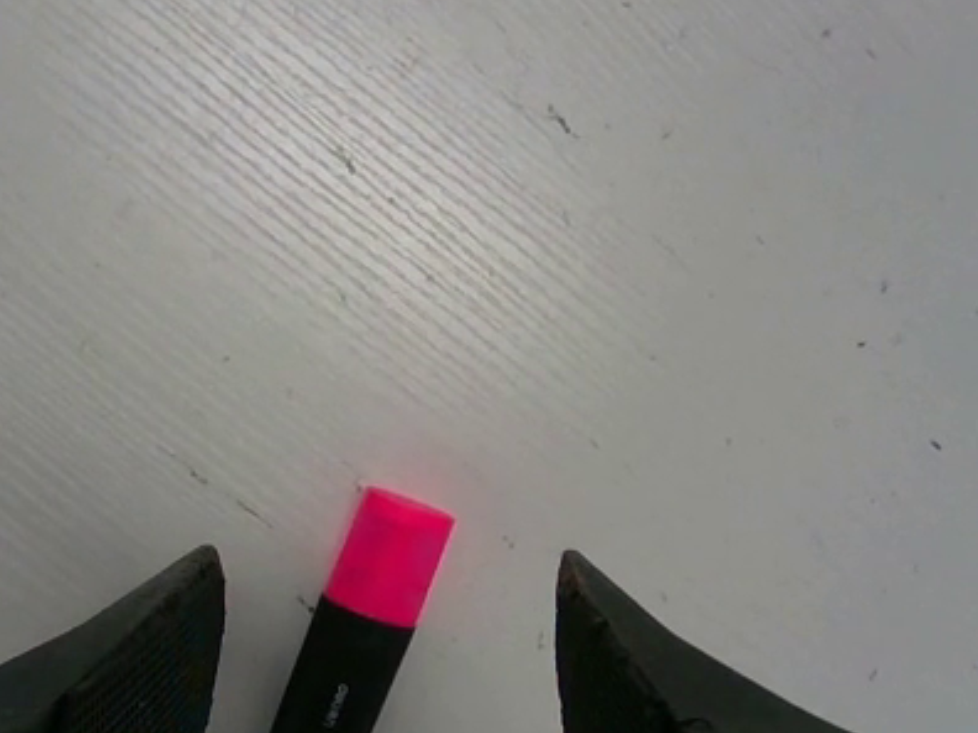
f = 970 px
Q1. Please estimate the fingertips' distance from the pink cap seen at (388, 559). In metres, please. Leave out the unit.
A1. 0.112

